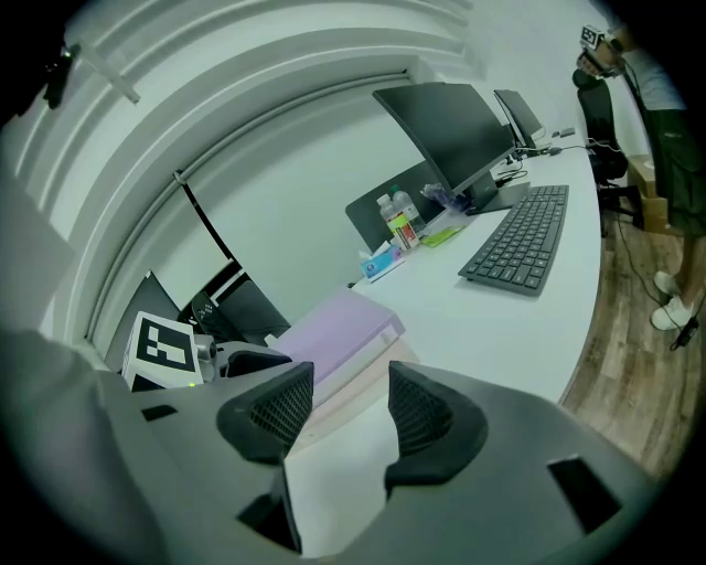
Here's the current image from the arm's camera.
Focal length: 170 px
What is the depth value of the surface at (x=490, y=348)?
0.147 m

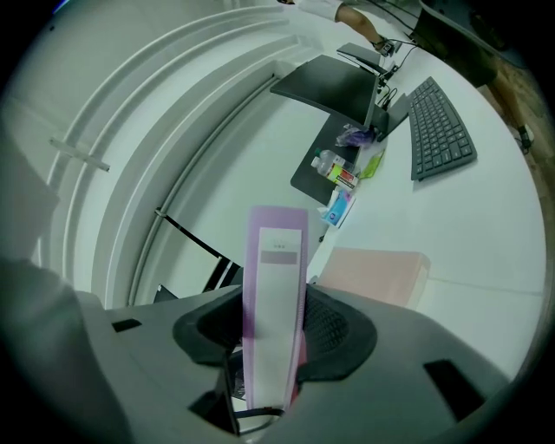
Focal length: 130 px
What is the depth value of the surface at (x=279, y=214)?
0.092 m

